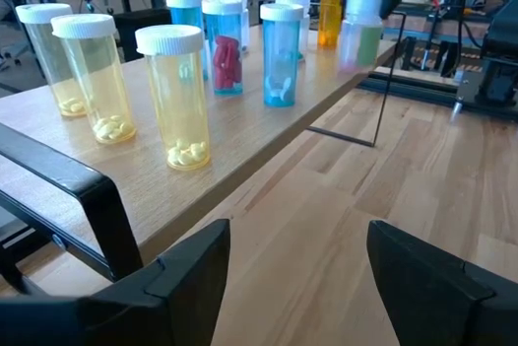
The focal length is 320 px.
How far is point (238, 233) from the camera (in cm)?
32.6
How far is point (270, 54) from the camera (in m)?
0.209
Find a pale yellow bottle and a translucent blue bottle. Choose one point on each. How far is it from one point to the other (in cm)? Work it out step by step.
Pale yellow bottle: at (87, 30), depth ≈ 14.3 cm
Translucent blue bottle: at (281, 15), depth ≈ 19.2 cm
Difference across the image ≈ 9.4 cm
Depth difference = 19.2 - 14.3 = 4.9 cm
Total distance = √(difference across the image² + depth difference²) = √(9.4² + 4.9²) = 10.6 cm
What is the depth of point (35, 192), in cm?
13.8
